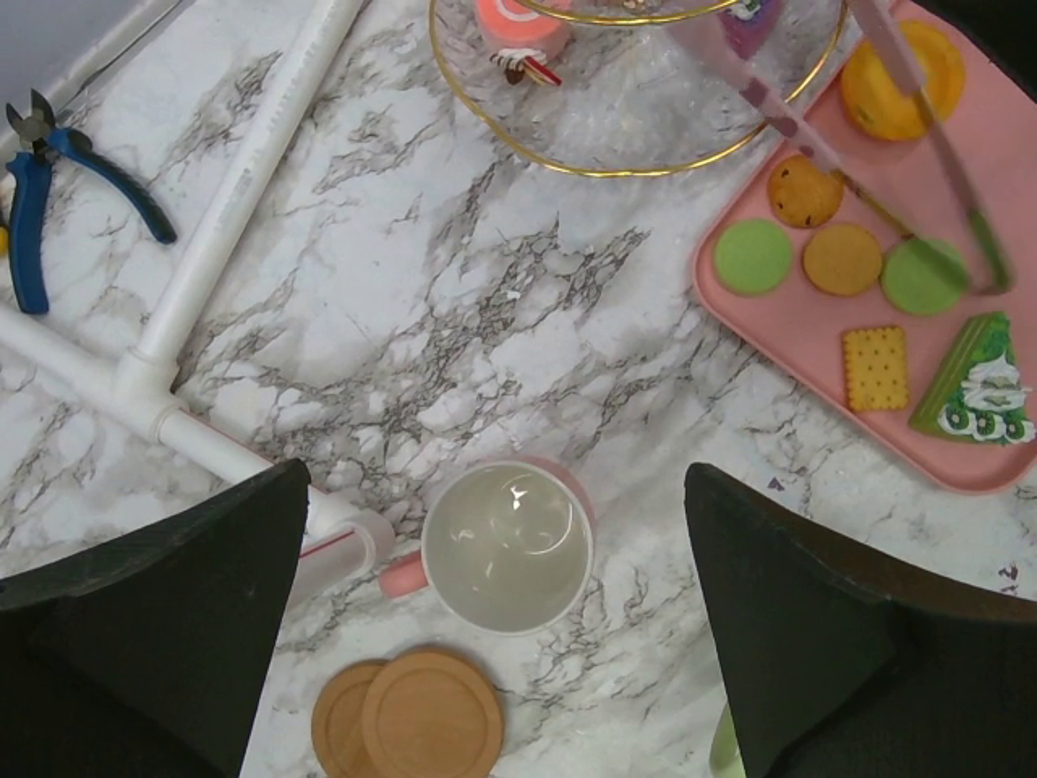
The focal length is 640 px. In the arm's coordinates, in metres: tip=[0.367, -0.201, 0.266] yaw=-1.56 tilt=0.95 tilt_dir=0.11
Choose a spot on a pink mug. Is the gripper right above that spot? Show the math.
Pink mug: pixel (506, 558)
Going straight down, the gripper lands at: (566, 454)
Gap right in the picture ~ -0.035 m
Gap up in the picture ~ -0.062 m
Picture right, in the arm's axes = (cos(yaw), sin(yaw)) = (cos(-1.56), sin(-1.56)) = (0.011, -1.000)
Picture up, in the arm's axes = (-sin(yaw), cos(yaw)) = (1.000, 0.011)
Move = gap right * picture right + gap up * picture up = -0.035 * (0.011, -1.000) + (-0.062) * (1.000, 0.011) = (-0.062, 0.034) m
New position = tip + move = (0.367, -0.201) + (-0.062, 0.034) = (0.305, -0.167) m
Length of the move = sqrt((-0.062)**2 + 0.034**2) = 0.071 m
Lined up (within 0.02 m)? 0.071 >= 0.02, so no
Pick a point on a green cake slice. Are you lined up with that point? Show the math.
Green cake slice: pixel (974, 404)
Going straight down, the gripper lands at: (566, 454)
Gap right in the picture ~ 0.216 m
Gap up in the picture ~ 0.027 m
Picture right, in the arm's axes = (cos(yaw), sin(yaw)) = (cos(-1.56), sin(-1.56)) = (0.011, -1.000)
Picture up, in the arm's axes = (-sin(yaw), cos(yaw)) = (1.000, 0.011)
Move = gap right * picture right + gap up * picture up = 0.216 * (0.011, -1.000) + 0.027 * (1.000, 0.011) = (0.029, -0.216) m
New position = tip + move = (0.367, -0.201) + (0.029, -0.216) = (0.396, -0.417) m
Length of the move = sqrt(0.029**2 + (-0.216)**2) = 0.218 m
Lined up (within 0.02 m)? 0.218 >= 0.02, so no
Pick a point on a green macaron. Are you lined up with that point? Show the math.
Green macaron: pixel (754, 247)
Going straight down, the gripper lands at: (566, 454)
Gap right in the picture ~ 0.112 m
Gap up in the picture ~ 0.122 m
Picture right, in the arm's axes = (cos(yaw), sin(yaw)) = (cos(-1.56), sin(-1.56)) = (0.011, -1.000)
Picture up, in the arm's axes = (-sin(yaw), cos(yaw)) = (1.000, 0.011)
Move = gap right * picture right + gap up * picture up = 0.112 * (0.011, -1.000) + 0.122 * (1.000, 0.011) = (0.123, -0.111) m
New position = tip + move = (0.367, -0.201) + (0.123, -0.111) = (0.490, -0.312) m
Length of the move = sqrt(0.123**2 + (-0.111)**2) = 0.166 m
Lined up (within 0.02 m)? 0.166 >= 0.02, so no
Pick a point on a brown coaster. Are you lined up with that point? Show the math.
Brown coaster: pixel (433, 720)
Going straight down, the gripper lands at: (566, 454)
Gap right in the picture ~ -0.083 m
Gap up in the picture ~ -0.164 m
Picture right, in the arm's axes = (cos(yaw), sin(yaw)) = (cos(-1.56), sin(-1.56)) = (0.011, -1.000)
Picture up, in the arm's axes = (-sin(yaw), cos(yaw)) = (1.000, 0.011)
Move = gap right * picture right + gap up * picture up = -0.083 * (0.011, -1.000) + (-0.164) * (1.000, 0.011) = (-0.165, 0.081) m
New position = tip + move = (0.367, -0.201) + (-0.165, 0.081) = (0.202, -0.120) m
Length of the move = sqrt((-0.165)**2 + 0.081**2) = 0.184 m
Lined up (within 0.02 m)? 0.184 >= 0.02, so no
